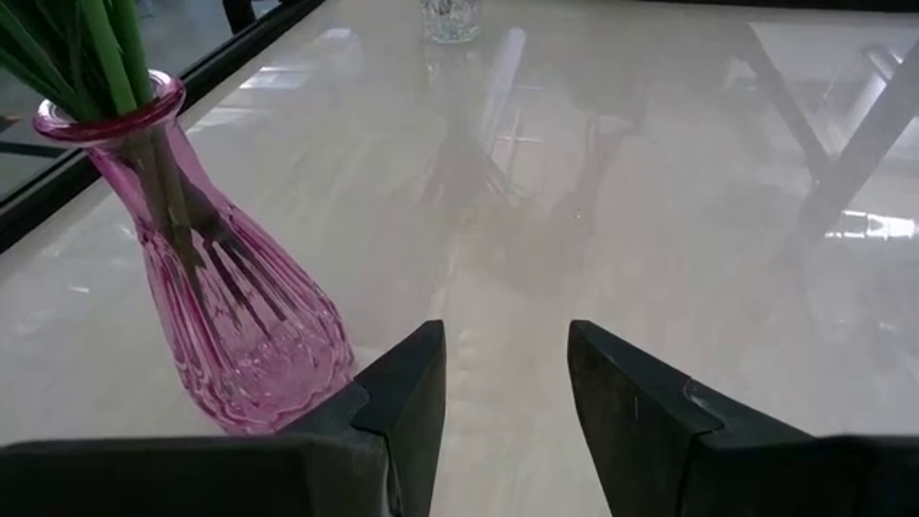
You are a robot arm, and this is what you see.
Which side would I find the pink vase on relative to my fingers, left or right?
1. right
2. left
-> 2.
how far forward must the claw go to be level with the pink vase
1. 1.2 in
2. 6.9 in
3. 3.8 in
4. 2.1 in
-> 4.
